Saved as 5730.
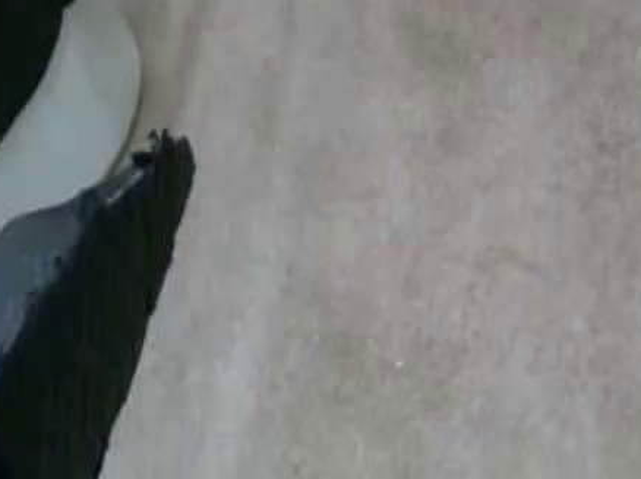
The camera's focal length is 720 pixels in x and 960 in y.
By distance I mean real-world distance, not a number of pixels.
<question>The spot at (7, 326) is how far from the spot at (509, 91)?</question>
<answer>approx 482 millimetres</answer>
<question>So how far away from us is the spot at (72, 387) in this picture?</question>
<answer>94 millimetres.</answer>
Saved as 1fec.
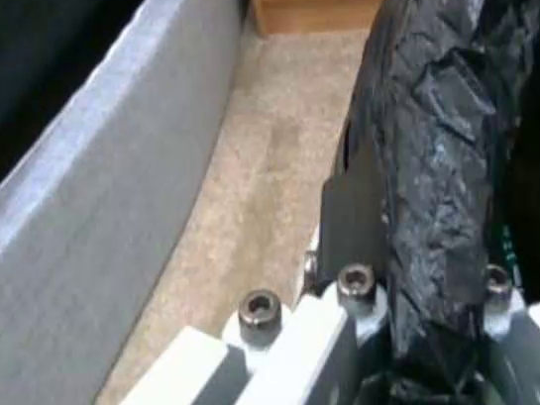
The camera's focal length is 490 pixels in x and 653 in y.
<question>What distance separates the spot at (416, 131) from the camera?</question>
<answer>Somewhere near 95 millimetres.</answer>
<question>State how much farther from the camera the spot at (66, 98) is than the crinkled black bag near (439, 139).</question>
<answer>by 434 millimetres</answer>
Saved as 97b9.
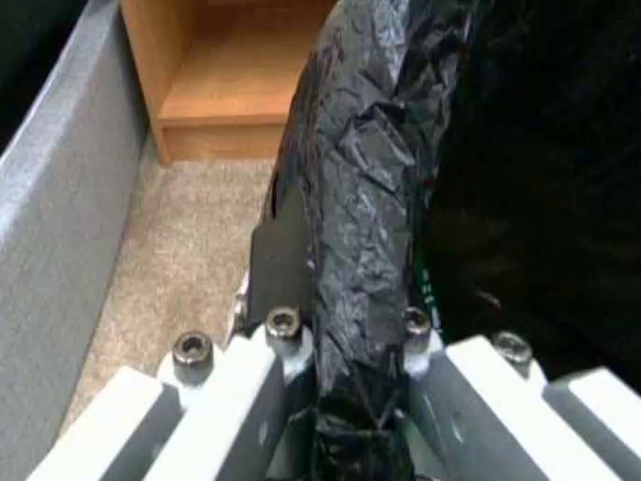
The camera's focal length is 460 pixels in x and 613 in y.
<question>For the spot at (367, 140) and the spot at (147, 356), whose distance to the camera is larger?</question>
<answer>The spot at (147, 356) is the farther one.</answer>
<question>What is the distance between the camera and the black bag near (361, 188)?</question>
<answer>I'd say 100 millimetres.</answer>
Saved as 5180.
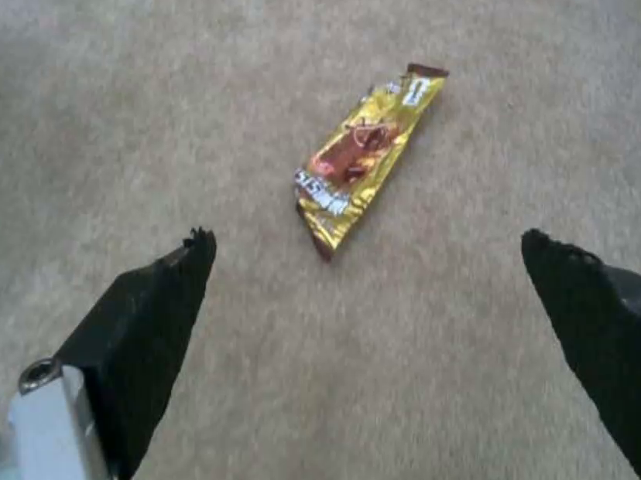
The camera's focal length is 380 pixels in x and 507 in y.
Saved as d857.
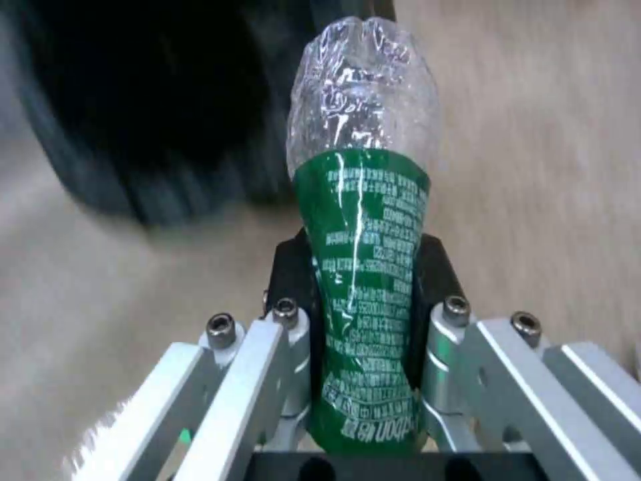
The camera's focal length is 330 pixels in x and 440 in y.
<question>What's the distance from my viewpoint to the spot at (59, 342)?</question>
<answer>About 450 millimetres from the camera.</answer>
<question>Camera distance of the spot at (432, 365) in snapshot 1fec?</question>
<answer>86 millimetres.</answer>
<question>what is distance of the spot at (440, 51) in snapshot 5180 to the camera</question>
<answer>It's roughly 445 millimetres from the lens.</answer>
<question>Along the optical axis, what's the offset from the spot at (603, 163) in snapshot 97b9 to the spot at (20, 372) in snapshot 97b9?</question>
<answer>The spot at (20, 372) in snapshot 97b9 is farther by 198 millimetres.</answer>
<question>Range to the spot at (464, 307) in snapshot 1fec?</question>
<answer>Maybe 87 millimetres.</answer>
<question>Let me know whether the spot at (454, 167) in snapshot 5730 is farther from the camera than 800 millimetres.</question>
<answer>no</answer>
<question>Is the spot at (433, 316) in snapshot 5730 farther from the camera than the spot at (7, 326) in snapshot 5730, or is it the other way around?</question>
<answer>I think the spot at (433, 316) in snapshot 5730.</answer>
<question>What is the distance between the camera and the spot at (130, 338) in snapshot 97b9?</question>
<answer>It's about 524 millimetres away.</answer>
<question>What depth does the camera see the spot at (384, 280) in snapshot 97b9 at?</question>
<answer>96 millimetres from the camera.</answer>
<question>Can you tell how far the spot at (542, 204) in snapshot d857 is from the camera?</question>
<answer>462 millimetres.</answer>
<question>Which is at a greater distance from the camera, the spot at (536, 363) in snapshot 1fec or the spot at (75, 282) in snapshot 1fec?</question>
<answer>The spot at (75, 282) in snapshot 1fec, by depth.</answer>
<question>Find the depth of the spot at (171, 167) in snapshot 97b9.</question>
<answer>Its depth is about 701 millimetres.</answer>
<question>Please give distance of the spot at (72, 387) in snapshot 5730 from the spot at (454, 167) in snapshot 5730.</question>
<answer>447 millimetres</answer>
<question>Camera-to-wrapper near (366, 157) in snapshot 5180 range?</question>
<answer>360 millimetres.</answer>
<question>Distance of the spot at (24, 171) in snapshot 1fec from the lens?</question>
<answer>It's 469 millimetres away.</answer>
